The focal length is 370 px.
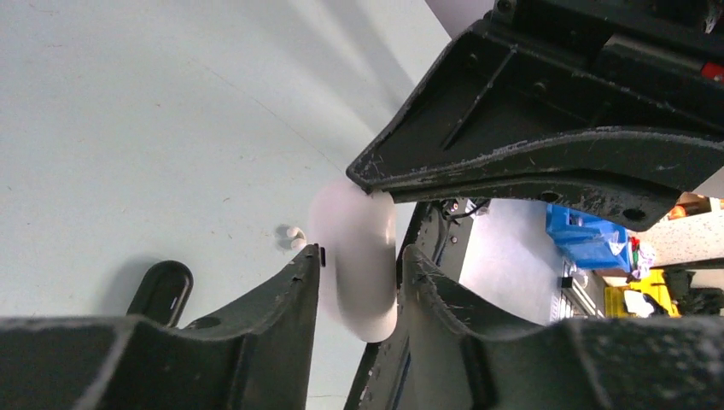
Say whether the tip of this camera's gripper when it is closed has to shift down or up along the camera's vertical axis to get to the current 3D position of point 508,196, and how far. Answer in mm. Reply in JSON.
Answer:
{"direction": "up", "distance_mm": 23}

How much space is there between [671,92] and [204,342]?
0.152 m

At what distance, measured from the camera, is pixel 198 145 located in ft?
1.193

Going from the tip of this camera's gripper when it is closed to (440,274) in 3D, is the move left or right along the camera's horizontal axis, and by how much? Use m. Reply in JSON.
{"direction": "right", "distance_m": 0.024}

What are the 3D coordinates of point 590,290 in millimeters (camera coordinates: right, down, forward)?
(593, 224, 957)

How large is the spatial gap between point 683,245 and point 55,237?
446.3cm

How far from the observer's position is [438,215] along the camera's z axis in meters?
0.599

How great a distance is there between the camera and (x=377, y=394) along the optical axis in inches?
18.00

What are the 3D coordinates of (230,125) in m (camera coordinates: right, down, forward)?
(-0.143, -0.086, 0.390)

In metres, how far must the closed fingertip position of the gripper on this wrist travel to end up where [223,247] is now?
0.256

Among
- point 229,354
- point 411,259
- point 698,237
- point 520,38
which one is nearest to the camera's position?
point 229,354

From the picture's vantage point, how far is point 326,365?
0.419 meters

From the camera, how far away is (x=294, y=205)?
427 mm

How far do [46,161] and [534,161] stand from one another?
34.4 cm

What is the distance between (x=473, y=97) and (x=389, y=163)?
48mm

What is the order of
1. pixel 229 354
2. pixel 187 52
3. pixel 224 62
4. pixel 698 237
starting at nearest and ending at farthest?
pixel 229 354 < pixel 187 52 < pixel 224 62 < pixel 698 237

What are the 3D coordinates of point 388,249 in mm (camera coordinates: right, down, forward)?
(9, 17, 138)

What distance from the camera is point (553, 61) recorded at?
13.5 cm

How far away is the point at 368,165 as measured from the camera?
13.9 cm

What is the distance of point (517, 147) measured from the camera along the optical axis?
0.129 metres

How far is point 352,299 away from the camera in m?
0.140

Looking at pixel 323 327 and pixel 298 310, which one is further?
pixel 323 327

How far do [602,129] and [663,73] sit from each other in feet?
0.081

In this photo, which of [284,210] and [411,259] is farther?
[284,210]

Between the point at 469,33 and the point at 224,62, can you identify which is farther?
the point at 224,62

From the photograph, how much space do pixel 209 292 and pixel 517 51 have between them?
325mm

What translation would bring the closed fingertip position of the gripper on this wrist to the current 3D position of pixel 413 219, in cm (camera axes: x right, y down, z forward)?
(7.7, 0.2, 41.9)
